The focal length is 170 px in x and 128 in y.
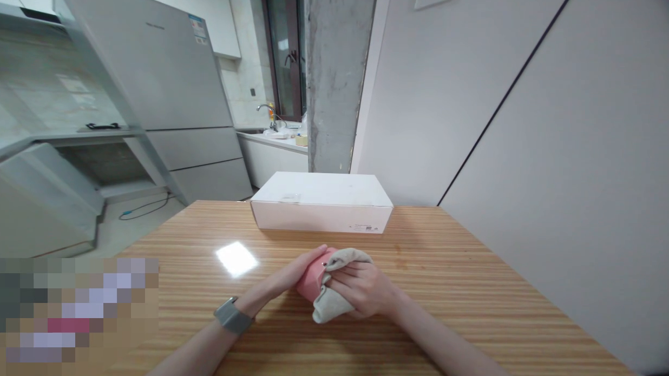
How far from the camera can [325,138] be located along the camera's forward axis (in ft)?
2.438

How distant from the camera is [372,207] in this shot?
40.9cm

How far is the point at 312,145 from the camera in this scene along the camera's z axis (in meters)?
0.816

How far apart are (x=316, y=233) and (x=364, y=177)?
0.277 metres

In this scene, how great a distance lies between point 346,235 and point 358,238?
0.114 feet

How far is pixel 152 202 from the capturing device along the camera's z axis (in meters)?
1.740

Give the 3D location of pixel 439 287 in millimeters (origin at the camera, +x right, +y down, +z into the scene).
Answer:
(200, 254, 338)

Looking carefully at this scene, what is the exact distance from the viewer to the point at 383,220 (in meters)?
0.436

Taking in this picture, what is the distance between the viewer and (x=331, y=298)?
225mm

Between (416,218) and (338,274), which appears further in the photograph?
(416,218)

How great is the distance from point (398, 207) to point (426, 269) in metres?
0.281

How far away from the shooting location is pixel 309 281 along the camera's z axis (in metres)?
0.250

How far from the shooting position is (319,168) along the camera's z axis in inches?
34.13

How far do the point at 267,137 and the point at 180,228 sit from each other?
1.011 m

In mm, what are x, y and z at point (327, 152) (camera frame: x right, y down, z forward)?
(-32, -219, 776)

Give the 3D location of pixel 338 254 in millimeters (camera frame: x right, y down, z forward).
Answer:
(6, 135, 261)

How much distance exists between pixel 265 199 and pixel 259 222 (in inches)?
4.07

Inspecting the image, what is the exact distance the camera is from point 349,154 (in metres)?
0.701

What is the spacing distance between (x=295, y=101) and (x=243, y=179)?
122.6 centimetres
